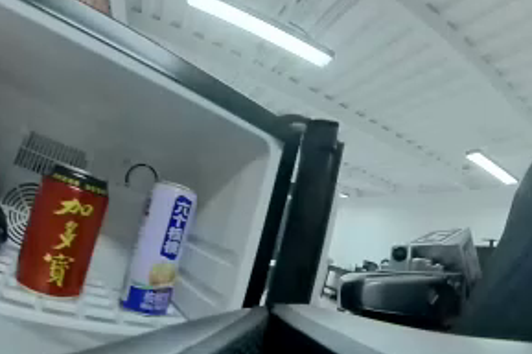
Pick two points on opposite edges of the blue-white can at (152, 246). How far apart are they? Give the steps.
Actual size: about 5.0 cm
Edge pixels: (136, 242), (179, 253)
Apparent size = sqrt((179 - 136)^2 + (253 - 242)^2) = 44 px
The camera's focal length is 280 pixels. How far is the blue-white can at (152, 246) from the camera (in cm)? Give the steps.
Depth = focal length * actual size / apparent size = 280 * 5.0 / 44 = 31.8 cm
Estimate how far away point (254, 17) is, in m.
1.82
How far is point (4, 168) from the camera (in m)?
0.29
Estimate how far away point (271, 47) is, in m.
2.75
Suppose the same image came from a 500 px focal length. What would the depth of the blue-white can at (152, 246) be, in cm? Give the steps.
Depth = focal length * actual size / apparent size = 500 * 5.0 / 44 = 56.8 cm
